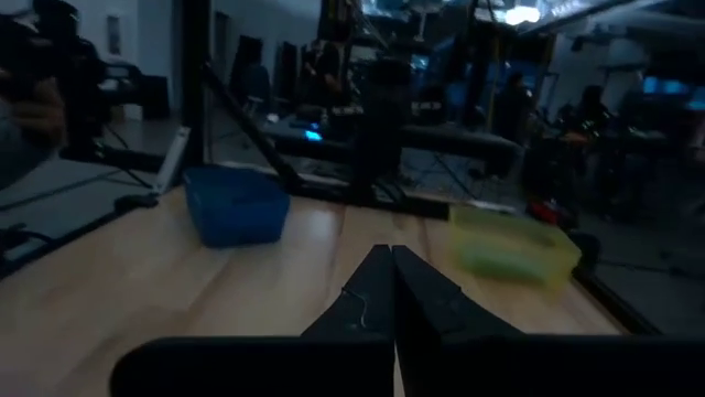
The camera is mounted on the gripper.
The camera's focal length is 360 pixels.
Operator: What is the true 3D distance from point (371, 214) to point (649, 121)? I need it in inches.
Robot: 165.3 in.
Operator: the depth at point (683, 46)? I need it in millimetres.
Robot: 3432 mm.
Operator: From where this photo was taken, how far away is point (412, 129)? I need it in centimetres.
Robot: 106.3 cm.
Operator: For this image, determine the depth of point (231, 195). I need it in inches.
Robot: 24.5 in.
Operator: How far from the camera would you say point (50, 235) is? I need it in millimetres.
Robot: 445 mm.
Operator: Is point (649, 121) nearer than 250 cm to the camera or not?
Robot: No.
